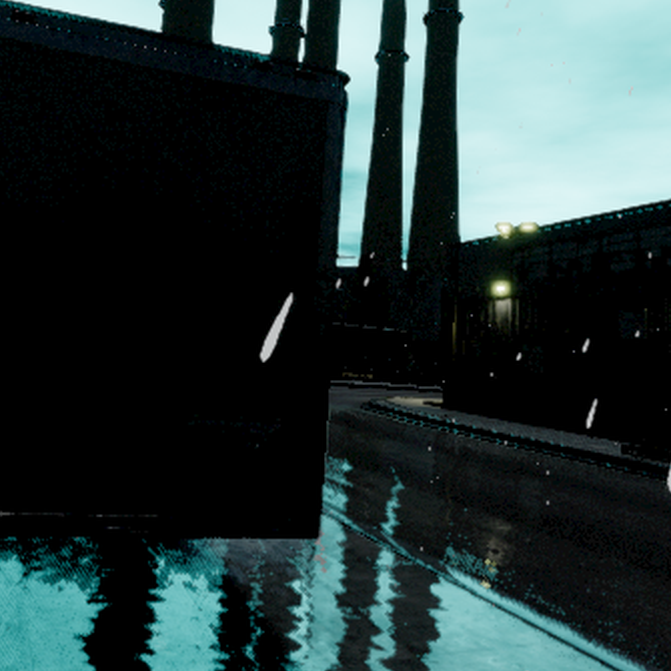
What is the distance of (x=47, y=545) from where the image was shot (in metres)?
5.84

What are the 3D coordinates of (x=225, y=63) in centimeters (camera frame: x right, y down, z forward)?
(-68, -167, 367)

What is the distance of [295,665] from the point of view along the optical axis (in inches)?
172

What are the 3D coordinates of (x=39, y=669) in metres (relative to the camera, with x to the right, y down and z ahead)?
(-1.75, 1.91, 3.77)

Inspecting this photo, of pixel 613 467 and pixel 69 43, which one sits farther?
pixel 613 467

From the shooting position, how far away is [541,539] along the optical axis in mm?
9769

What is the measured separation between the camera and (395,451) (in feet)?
56.4

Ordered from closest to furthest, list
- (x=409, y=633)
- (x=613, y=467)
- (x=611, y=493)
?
(x=409, y=633) → (x=611, y=493) → (x=613, y=467)

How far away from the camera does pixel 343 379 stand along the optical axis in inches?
2371

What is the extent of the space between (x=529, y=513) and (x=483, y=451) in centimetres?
788

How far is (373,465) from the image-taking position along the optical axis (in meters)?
14.5

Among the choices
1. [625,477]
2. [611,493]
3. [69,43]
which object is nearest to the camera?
[69,43]

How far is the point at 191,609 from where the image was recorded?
4.95 meters

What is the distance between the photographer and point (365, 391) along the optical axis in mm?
47831

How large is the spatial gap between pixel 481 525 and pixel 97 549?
6.00m

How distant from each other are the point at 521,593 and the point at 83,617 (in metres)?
4.58

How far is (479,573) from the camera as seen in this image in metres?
7.81

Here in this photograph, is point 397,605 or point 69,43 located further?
point 397,605

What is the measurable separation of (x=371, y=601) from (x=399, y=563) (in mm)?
1191

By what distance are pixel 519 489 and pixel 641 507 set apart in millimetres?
2029

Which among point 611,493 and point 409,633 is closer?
point 409,633

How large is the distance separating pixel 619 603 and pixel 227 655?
15.5 ft

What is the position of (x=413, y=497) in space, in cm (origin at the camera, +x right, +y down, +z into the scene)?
(117, 261, 1159)
